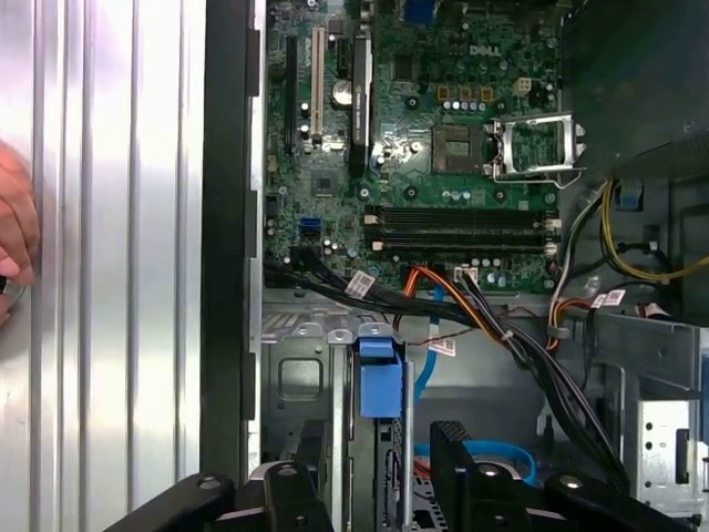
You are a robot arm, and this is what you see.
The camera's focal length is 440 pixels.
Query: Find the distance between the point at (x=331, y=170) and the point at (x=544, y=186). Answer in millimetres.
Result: Roughly 179 mm.
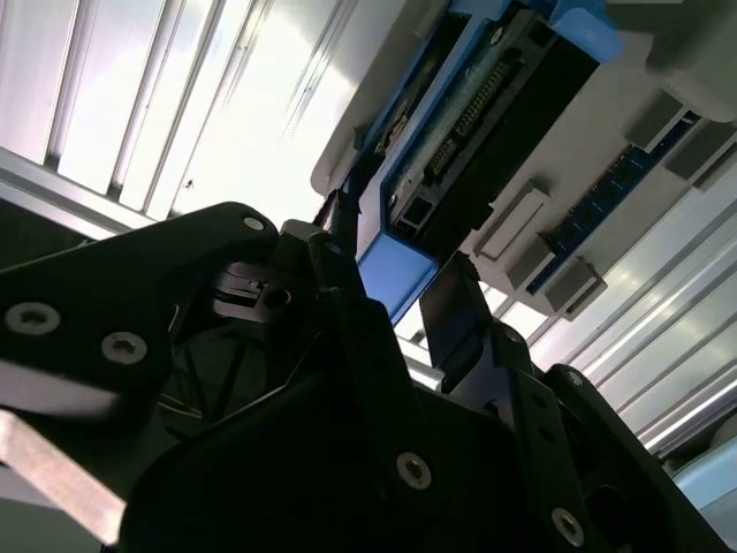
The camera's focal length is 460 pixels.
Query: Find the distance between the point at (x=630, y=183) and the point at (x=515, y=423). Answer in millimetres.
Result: Roughly 228 mm.
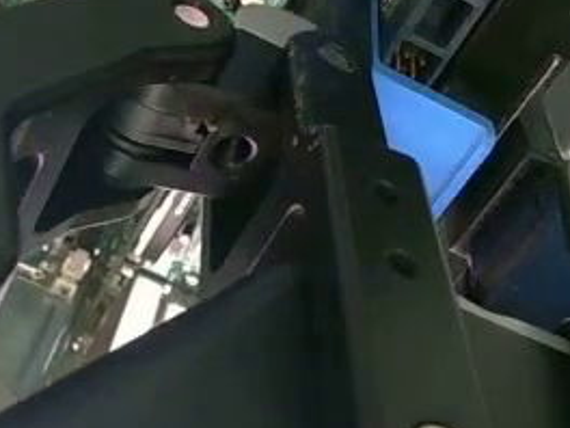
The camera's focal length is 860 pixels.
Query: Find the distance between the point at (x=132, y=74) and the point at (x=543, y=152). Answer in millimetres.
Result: Roughly 64 mm.
